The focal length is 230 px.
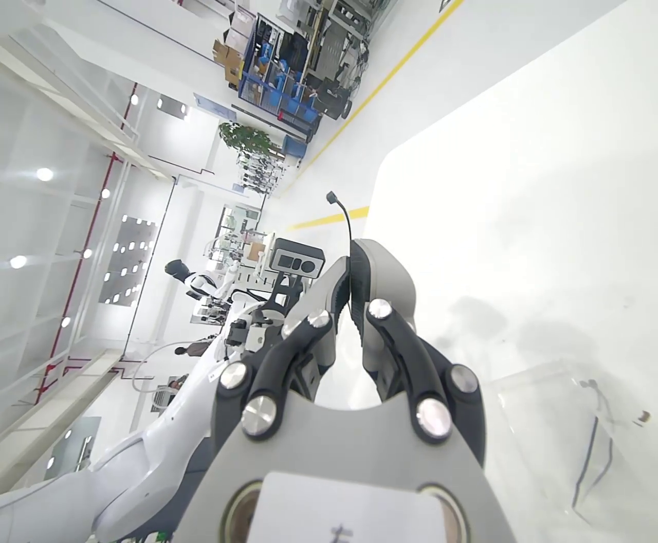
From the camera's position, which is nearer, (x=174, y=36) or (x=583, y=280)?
(x=583, y=280)

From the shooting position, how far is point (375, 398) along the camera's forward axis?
1.295 ft

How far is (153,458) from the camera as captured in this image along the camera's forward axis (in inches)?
13.40

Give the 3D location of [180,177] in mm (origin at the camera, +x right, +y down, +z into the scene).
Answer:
(-4387, -1984, 5944)

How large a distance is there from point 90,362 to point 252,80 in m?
7.155

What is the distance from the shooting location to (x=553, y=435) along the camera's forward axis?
0.636ft

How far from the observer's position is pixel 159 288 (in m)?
5.789

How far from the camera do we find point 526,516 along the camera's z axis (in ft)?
0.636

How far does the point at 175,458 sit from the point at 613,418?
525 millimetres

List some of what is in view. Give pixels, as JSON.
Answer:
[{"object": "zip tie", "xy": [332, 197]}]

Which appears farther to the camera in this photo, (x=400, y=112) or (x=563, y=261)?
(x=400, y=112)

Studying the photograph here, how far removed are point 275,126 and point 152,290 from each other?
5.034 metres

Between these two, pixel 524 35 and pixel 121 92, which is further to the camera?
pixel 121 92

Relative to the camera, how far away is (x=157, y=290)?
5778 mm

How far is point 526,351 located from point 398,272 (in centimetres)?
21.6

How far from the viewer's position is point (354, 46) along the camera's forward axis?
139.17 inches

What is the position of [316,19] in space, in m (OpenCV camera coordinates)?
(-0.453, -3.285, 3.207)

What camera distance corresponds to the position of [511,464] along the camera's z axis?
214mm
